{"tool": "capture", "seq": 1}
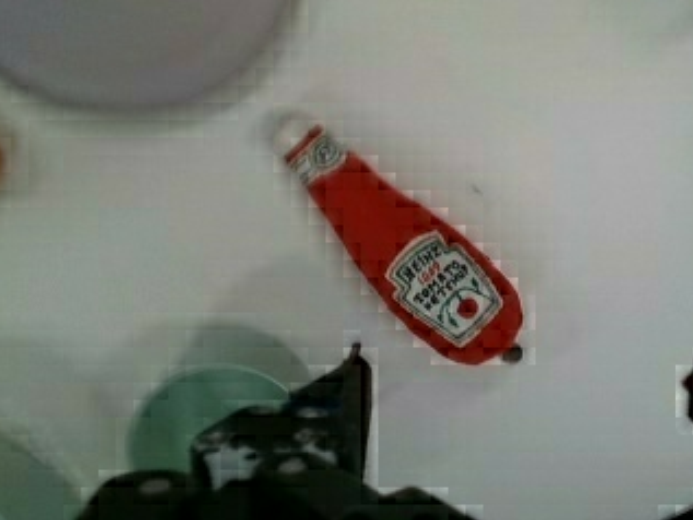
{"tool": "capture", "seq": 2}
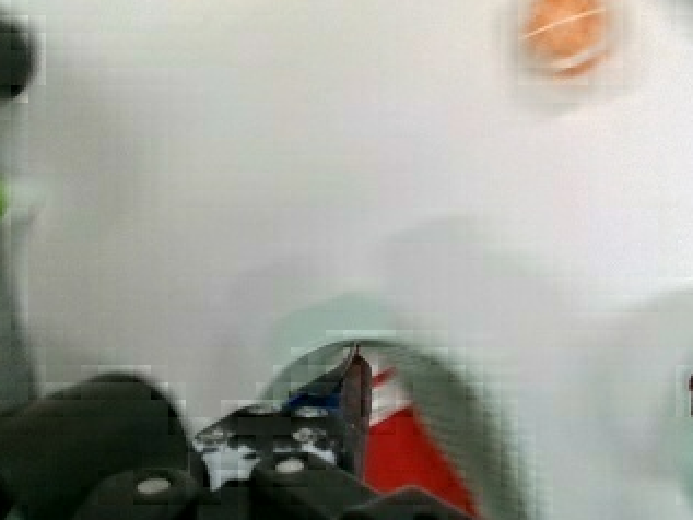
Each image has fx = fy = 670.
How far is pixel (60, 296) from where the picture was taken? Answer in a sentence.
Measured from the camera, pixel (60, 296) is 38.4 centimeters away.

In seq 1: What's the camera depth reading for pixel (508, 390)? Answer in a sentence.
The camera depth at pixel (508, 390) is 45.0 centimeters.

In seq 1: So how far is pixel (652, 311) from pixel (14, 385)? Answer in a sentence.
Pixel (652, 311) and pixel (14, 385) are 43.9 centimeters apart.

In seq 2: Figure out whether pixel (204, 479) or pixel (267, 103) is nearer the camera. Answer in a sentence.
Out of pixel (267, 103) and pixel (204, 479), closest to the camera is pixel (204, 479).

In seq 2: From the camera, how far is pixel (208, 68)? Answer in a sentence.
The distance from the camera to pixel (208, 68) is 39.6 centimeters.

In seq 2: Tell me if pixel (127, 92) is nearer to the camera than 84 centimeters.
Yes.

